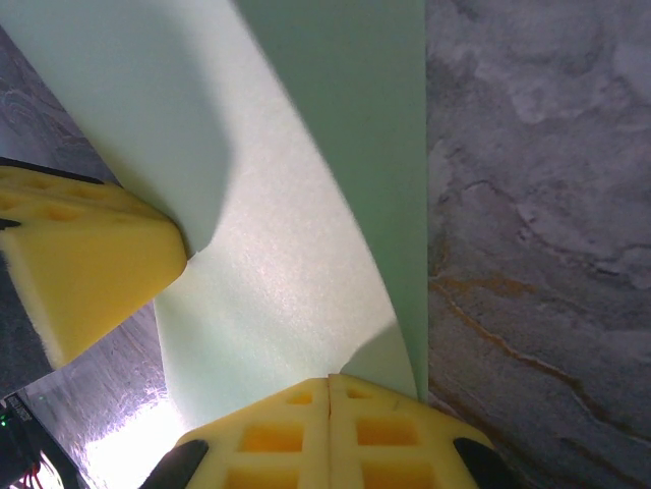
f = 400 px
Please tell me the depth of the paper located at (286, 256) as seen from the camera. (Unit: centimeters) That's 8.9 cm.
Which sits further from the lens, point (293, 281) or point (589, 425)? Point (293, 281) is deeper.
Estimate the distance from the camera to point (448, 280). (Unit: centimeters) Maybe 6.8 cm.
What's the depth of point (315, 288) in this frame? (Unit: centimeters) Point (315, 288) sits about 8.6 cm away.
Which is closer to the camera if you compare point (248, 416) and point (112, 26)? Point (248, 416) is closest.
How far back from the lens is point (0, 354)? (Unit: centimeters) Roughly 8.8 cm from the viewpoint.
Measure how far the paper located at (286, 256) and point (589, 425) are from each other. (Unit: centimeters) Looks like 6.2 cm.
